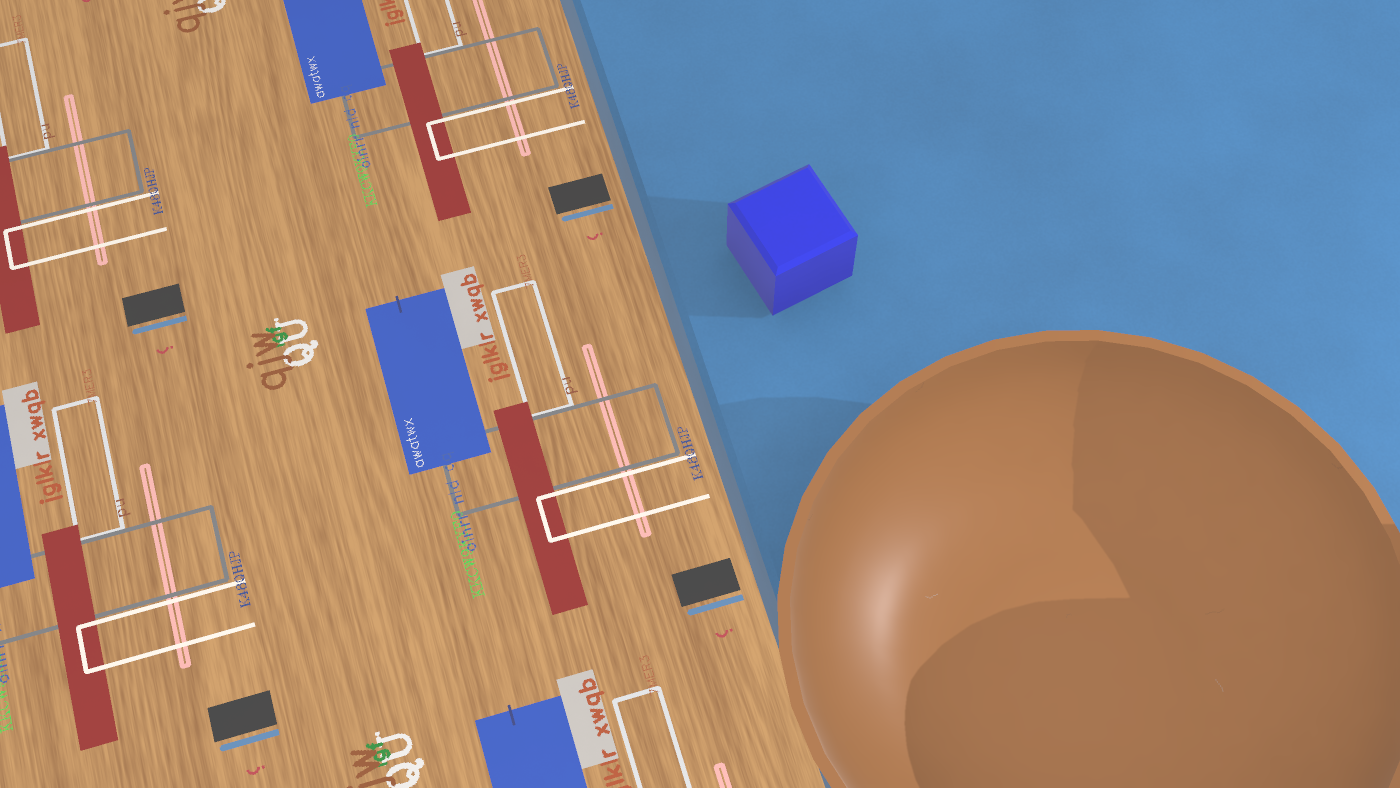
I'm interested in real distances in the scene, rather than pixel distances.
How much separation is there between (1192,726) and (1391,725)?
1.92 inches

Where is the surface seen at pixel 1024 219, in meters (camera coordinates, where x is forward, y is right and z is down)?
(0.568, 0.091, -0.049)

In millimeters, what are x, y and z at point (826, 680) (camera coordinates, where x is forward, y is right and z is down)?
(489, 31, 69)

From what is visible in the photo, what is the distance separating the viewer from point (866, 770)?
48.2cm

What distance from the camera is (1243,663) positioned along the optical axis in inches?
20.01

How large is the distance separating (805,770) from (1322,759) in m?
0.716

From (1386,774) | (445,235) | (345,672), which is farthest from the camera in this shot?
(445,235)

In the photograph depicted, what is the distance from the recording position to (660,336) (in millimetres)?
1305

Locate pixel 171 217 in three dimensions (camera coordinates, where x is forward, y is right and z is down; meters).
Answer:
(1.342, -0.350, -0.117)

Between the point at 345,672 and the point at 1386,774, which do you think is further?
the point at 345,672

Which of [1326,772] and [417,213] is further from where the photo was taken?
[417,213]

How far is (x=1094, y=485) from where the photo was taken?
525 mm

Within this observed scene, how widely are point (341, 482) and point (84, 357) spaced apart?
0.192m

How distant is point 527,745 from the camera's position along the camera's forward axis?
3.903 ft

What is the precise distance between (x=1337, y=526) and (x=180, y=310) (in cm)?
95.4

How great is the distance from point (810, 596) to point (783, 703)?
0.721 meters

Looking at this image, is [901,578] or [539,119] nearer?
[901,578]

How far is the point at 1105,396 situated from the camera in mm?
519

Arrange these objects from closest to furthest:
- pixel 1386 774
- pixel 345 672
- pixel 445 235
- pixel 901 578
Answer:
1. pixel 1386 774
2. pixel 901 578
3. pixel 345 672
4. pixel 445 235

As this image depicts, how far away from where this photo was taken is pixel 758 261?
0.541 metres

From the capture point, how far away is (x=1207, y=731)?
19.72 inches

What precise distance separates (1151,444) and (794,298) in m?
0.103

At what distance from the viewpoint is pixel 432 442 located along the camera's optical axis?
4.175 ft
